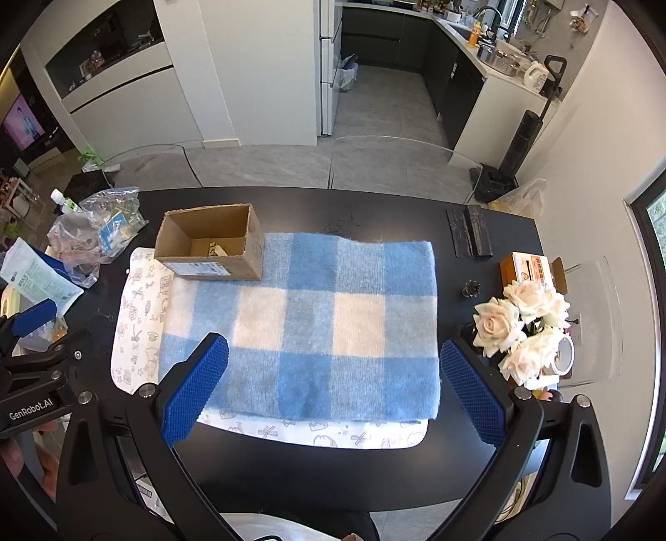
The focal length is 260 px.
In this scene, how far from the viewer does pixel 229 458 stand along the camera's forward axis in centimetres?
40.0

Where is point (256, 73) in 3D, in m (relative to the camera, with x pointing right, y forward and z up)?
(-0.476, 1.211, 1.208)

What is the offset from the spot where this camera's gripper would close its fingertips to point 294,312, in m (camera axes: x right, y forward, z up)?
(-0.079, 0.377, -0.055)

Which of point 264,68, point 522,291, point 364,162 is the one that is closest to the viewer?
point 522,291

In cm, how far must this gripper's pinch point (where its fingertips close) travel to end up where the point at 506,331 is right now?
32.3

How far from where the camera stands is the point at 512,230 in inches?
23.82

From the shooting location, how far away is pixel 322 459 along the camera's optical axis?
1.348 feet

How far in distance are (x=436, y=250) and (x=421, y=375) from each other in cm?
28.9

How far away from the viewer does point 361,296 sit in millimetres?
522

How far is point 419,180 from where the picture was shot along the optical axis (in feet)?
5.118

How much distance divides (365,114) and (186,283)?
6.279 feet

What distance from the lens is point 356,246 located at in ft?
1.843

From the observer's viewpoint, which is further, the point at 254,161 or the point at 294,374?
the point at 254,161

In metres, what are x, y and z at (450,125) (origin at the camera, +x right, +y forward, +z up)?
(0.924, 1.646, 1.112)

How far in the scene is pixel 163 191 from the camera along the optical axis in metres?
0.628

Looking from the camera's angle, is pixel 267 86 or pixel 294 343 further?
pixel 267 86

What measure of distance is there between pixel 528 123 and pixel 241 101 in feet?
6.178

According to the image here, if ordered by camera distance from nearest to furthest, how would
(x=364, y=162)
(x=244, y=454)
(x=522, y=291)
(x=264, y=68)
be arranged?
(x=522, y=291) < (x=244, y=454) < (x=264, y=68) < (x=364, y=162)

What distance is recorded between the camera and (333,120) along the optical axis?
5.654ft

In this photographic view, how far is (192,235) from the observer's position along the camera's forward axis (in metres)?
0.525

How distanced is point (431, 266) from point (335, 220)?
247 millimetres

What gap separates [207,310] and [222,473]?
378 millimetres

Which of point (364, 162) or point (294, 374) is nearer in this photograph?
point (294, 374)

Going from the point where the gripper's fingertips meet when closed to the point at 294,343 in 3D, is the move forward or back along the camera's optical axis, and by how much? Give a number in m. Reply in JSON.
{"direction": "forward", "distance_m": 0.355}

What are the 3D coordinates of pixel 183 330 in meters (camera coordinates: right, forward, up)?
(-0.324, 0.476, -0.137)

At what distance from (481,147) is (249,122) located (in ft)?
5.544

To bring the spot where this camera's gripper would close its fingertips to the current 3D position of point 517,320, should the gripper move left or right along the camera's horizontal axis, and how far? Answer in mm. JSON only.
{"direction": "right", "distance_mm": 272}
